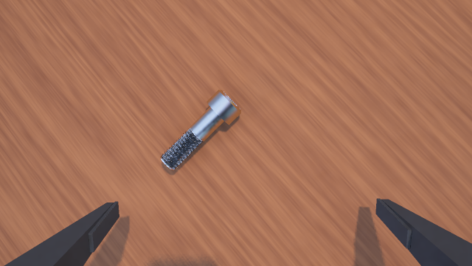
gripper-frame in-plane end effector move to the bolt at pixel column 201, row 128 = 2.1 cm to the left, 2.9 cm up
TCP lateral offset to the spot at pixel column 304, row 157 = 2.8 cm to the right
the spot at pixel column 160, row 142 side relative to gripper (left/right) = left
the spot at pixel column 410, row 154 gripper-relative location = 7.5 cm to the right, 1.8 cm up, 1.8 cm forward
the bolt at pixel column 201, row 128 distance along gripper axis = 2.4 cm
